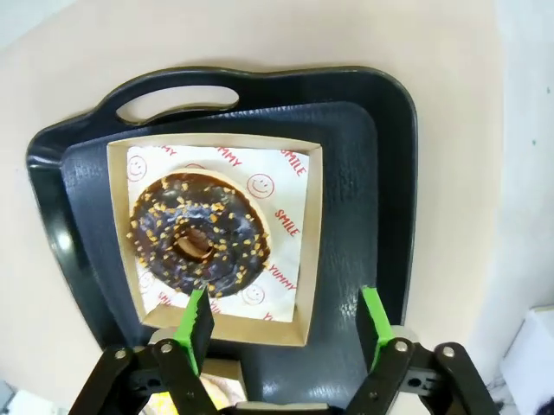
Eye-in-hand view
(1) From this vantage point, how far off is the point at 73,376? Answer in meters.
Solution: 0.367
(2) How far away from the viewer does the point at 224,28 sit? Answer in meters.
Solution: 0.174
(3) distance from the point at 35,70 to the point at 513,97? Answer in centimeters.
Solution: 133.1
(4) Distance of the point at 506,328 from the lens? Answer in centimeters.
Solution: 131.7
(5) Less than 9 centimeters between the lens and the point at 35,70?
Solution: no
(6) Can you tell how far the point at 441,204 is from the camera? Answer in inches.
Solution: 8.1
